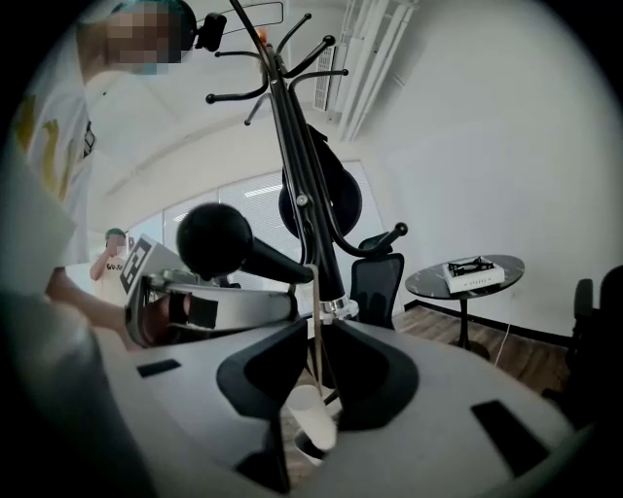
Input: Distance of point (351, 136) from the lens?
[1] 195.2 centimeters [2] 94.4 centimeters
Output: 1
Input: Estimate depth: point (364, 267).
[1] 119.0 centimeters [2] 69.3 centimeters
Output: 1
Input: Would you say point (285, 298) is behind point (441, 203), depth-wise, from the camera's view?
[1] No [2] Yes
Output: 1
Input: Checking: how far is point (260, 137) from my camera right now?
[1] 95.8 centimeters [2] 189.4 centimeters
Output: 2
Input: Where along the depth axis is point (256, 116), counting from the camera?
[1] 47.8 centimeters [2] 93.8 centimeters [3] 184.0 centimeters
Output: 3
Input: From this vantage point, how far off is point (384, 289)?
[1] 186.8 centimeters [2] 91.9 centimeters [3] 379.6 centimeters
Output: 2
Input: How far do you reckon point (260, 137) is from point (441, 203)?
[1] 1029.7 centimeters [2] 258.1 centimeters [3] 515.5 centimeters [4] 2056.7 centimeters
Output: 2
